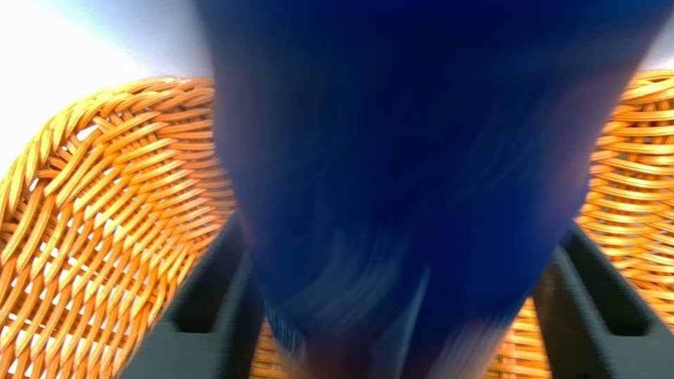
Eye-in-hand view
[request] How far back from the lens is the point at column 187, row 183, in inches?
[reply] 8.4 in.
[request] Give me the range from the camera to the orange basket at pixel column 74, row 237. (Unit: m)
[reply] 0.183 m.
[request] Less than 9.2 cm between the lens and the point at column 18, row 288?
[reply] No.
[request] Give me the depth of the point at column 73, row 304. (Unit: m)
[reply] 0.180 m.
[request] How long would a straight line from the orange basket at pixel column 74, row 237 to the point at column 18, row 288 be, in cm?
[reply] 2.8 cm.
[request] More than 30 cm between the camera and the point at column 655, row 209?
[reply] No.
